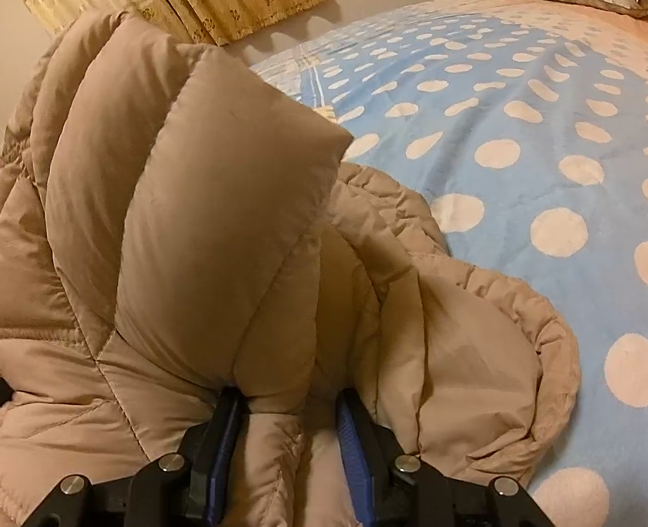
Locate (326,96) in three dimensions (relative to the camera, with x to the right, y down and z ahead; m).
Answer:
(0.007, -0.201, 0.372)

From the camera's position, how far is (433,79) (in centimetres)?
28.5

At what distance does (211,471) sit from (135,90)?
3.73 inches

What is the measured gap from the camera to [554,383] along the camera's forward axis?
0.281 ft

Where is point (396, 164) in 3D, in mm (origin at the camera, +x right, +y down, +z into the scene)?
(49, -67, 217)

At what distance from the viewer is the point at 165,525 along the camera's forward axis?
0.150ft

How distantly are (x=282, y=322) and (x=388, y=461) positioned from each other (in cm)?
4.5

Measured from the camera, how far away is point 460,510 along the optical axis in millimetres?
58

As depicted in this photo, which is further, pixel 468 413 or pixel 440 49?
pixel 440 49

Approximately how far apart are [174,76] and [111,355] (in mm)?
83

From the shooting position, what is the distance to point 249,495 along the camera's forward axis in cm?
7.6

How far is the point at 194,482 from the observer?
61 millimetres

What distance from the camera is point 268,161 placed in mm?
72

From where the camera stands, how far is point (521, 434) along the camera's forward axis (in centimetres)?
8.0

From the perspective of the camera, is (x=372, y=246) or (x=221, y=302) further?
(x=372, y=246)

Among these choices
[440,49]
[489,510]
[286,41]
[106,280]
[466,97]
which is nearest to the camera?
[489,510]

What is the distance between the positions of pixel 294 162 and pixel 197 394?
0.07 m

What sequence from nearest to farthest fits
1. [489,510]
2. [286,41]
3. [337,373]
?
[489,510] → [337,373] → [286,41]

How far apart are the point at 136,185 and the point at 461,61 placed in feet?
1.18

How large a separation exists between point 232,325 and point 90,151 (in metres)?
0.06

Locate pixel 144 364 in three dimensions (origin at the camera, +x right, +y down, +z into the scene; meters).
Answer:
(-0.053, 0.029, 0.087)

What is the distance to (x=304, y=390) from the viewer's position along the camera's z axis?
9.6cm

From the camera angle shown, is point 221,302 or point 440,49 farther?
point 440,49
